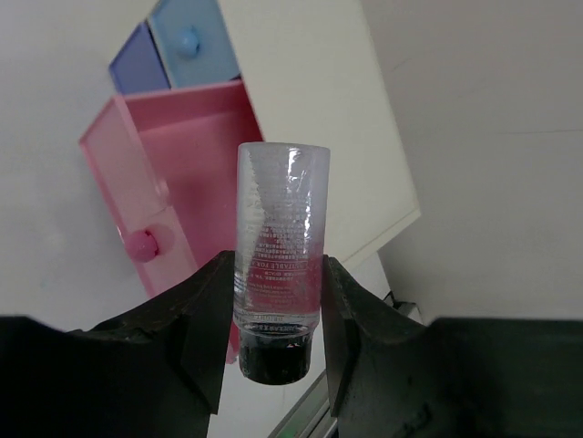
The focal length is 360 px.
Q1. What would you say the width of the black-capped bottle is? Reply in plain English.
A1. I'd put it at 3.2cm.

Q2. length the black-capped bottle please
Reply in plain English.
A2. It measures roughly 8.2cm.

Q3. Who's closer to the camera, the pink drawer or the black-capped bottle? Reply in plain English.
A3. The black-capped bottle, by the look of it.

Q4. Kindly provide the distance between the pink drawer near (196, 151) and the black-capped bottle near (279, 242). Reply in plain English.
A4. Around 18.0cm, point to point.

